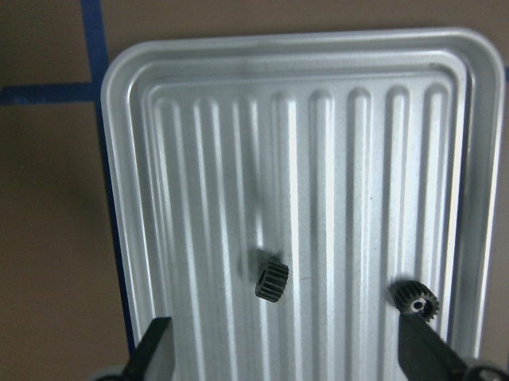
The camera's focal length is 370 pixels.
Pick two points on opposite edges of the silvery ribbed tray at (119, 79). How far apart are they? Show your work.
Real size ≈ 20.3 cm
Opposite edges: (117, 213), (493, 203)
Size in pixels = sqrt((493 - 117)^2 + (213 - 203)^2) = 376 px
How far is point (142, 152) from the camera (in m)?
0.20
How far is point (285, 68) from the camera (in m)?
0.19
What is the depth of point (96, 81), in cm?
18.9
